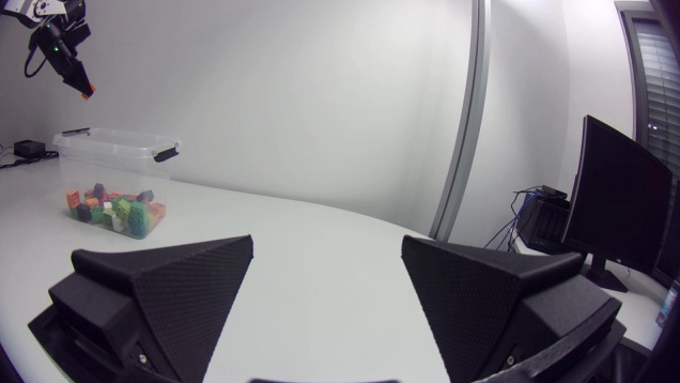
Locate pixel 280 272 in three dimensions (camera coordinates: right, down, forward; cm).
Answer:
(-10.2, 14.2, 40.1)

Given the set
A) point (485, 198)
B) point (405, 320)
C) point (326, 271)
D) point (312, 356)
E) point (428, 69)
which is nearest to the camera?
point (312, 356)

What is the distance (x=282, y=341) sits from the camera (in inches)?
10.01

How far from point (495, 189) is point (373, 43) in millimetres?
900

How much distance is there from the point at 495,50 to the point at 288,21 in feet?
3.059

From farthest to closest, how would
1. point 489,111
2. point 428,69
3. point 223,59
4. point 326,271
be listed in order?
point 489,111
point 428,69
point 223,59
point 326,271

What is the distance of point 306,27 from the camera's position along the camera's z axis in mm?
654

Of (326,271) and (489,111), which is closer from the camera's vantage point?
(326,271)

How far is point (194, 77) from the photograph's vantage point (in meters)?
0.617

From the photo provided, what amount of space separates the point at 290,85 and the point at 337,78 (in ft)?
0.508

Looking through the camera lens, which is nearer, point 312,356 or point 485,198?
point 312,356

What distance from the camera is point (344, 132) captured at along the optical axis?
794mm

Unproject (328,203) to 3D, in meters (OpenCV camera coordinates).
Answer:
(-0.039, 0.043, 0.857)

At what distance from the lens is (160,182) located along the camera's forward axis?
1.320 feet

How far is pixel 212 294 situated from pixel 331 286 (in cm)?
34.6

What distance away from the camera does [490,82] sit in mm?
868

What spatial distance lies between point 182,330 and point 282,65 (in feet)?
2.539

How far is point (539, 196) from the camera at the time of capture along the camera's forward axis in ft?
2.523

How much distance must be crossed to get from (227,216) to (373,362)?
0.469 m

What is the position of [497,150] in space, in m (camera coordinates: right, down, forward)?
(0.762, -0.187, 0.983)

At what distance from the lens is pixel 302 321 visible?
0.299 metres

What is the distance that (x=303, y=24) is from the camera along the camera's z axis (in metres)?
0.648

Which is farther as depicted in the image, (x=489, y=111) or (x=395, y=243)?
(x=489, y=111)
